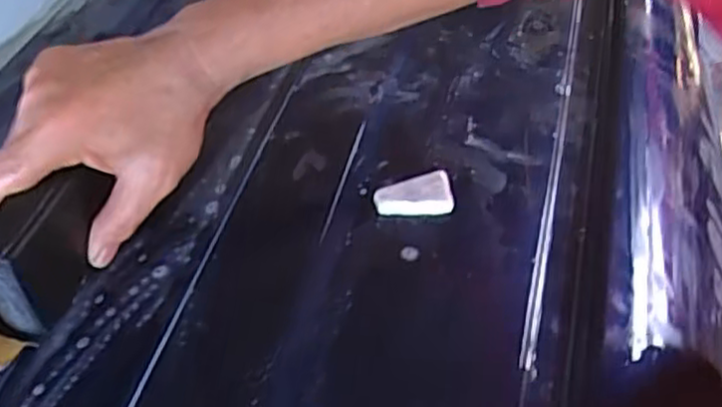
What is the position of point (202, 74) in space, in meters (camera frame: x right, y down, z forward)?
(-0.088, -0.072, 0.407)

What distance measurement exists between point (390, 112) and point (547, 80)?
0.434 feet

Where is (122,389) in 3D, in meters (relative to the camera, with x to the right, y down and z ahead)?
(-0.122, 0.096, 0.382)

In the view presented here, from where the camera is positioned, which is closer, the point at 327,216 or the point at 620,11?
the point at 327,216

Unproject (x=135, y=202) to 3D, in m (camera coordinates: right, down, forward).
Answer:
(-0.127, -0.001, 0.418)

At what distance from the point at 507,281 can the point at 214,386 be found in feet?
0.568

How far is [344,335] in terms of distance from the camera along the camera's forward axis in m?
0.393

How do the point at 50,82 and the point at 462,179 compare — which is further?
the point at 462,179

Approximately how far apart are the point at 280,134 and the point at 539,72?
0.700ft

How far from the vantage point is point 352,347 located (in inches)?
15.25

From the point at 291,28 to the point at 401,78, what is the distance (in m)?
0.165

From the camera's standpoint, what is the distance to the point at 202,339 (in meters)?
0.399

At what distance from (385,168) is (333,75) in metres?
0.113

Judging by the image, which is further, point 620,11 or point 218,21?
point 620,11

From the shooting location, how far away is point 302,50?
0.421 metres

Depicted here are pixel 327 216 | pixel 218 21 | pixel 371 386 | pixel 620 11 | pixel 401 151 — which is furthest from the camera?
pixel 620 11

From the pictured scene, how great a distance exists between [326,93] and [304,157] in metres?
0.076

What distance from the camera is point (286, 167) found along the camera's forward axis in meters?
0.487

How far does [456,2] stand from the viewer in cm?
42.8

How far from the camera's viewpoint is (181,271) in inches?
17.31

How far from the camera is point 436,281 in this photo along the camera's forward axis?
41.8cm

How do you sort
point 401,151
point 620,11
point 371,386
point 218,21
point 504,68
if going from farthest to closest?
1. point 620,11
2. point 504,68
3. point 401,151
4. point 218,21
5. point 371,386

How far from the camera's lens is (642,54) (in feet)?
1.933
